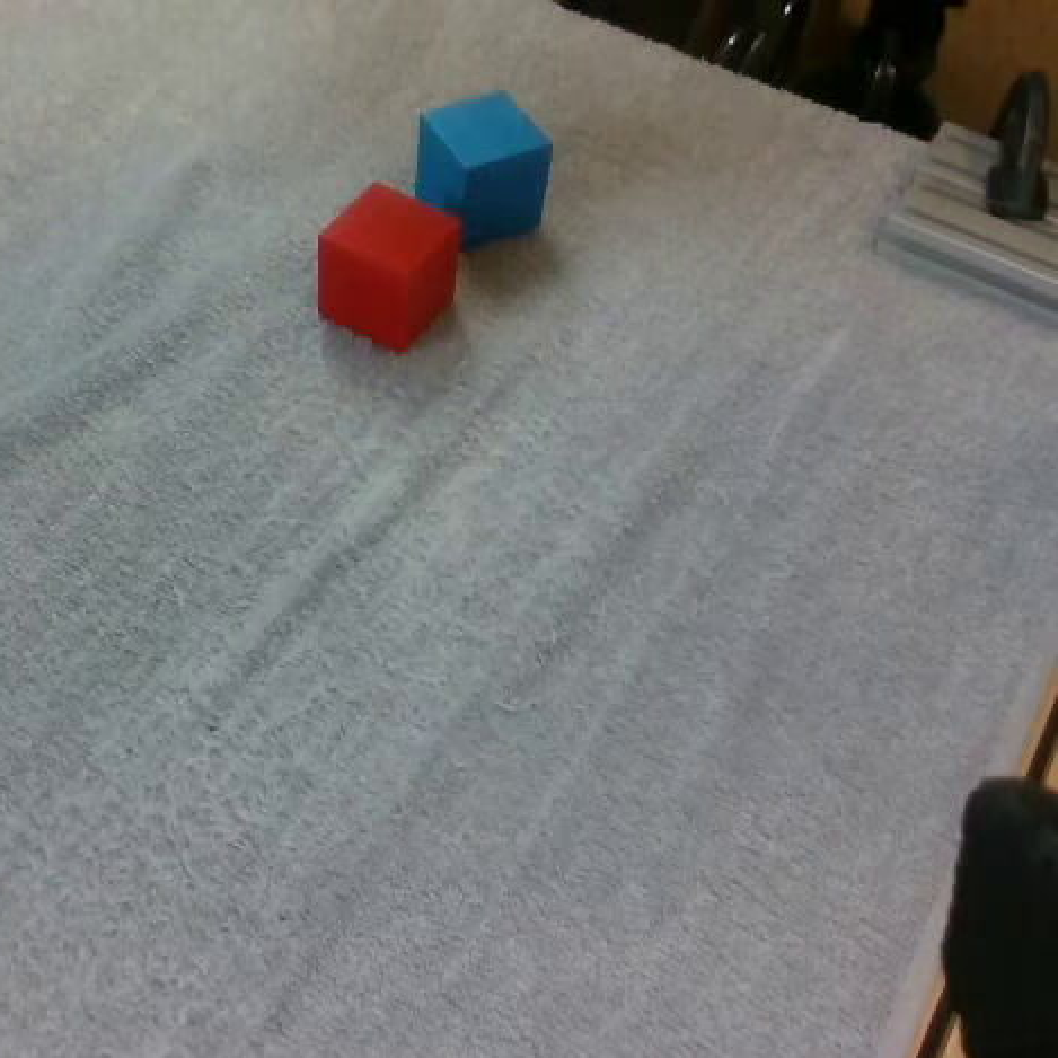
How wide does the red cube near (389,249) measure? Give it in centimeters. My estimate is 5.6 cm.
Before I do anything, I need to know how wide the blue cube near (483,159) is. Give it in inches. Around 2.3 in, I'd say.
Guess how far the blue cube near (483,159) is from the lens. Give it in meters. Roughly 0.531 m from the viewpoint.
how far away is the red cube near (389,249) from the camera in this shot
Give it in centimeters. Its depth is about 50.1 cm.
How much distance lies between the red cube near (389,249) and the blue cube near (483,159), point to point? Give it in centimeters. Close to 6.3 cm.
